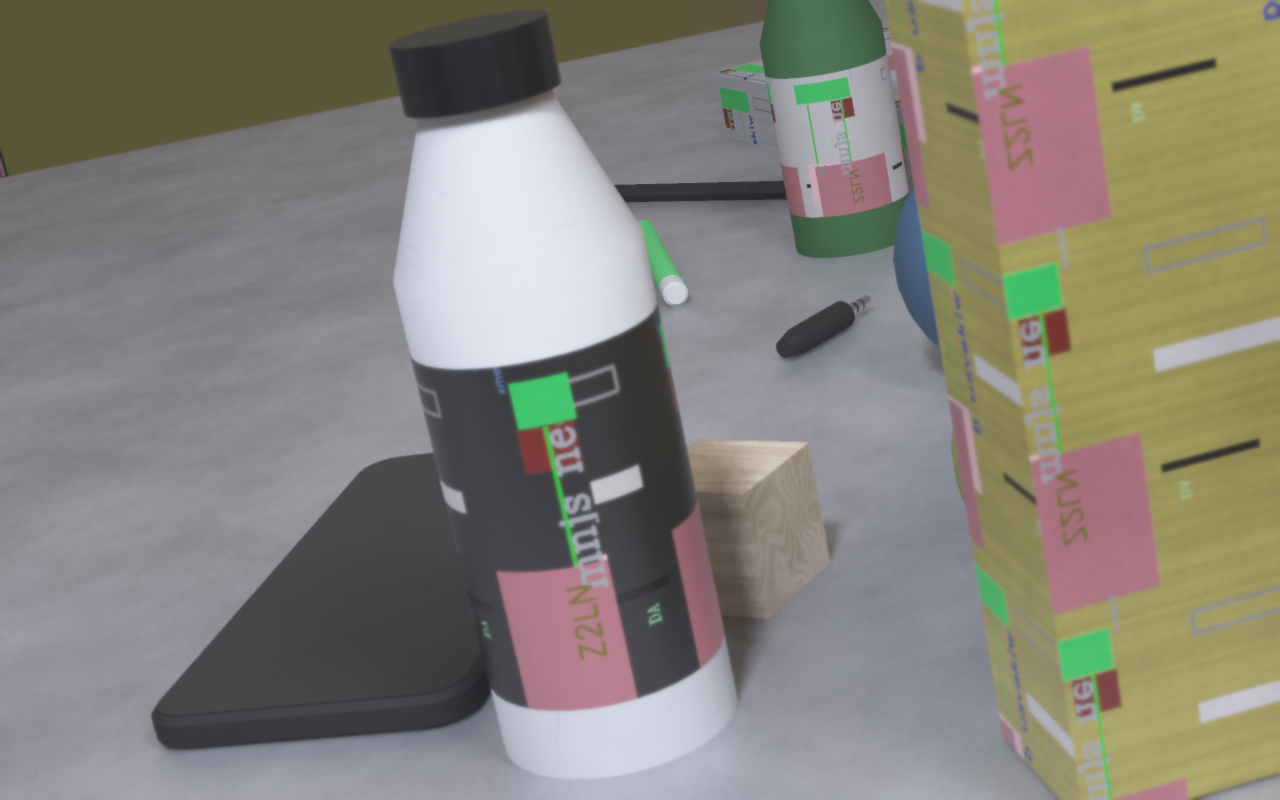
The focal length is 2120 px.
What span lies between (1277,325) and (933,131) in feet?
0.208

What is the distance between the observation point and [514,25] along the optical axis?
1.256 feet

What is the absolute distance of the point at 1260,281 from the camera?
339mm

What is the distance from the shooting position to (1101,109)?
0.326 meters

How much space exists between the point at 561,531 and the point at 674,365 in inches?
10.59

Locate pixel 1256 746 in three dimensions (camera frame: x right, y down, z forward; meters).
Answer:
(0.105, 0.059, 0.362)

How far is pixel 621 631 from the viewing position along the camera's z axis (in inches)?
15.88

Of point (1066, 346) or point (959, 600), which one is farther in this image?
point (959, 600)

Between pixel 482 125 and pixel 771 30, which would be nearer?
pixel 482 125

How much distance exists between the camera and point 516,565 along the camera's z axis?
40.1cm

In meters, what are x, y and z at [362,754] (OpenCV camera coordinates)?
(-0.058, 0.074, 0.443)

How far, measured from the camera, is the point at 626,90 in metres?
1.168

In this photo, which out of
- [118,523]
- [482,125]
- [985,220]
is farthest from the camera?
[118,523]

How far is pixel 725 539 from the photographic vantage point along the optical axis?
1.530ft

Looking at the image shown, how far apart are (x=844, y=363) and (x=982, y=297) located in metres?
0.288

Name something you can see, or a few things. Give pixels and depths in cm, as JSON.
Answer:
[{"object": "plug", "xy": [820, 327], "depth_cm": 64.7}, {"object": "pencil", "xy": [703, 191], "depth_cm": 86.6}]

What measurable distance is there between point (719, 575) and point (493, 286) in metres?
0.115

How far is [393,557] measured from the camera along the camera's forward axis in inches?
20.72
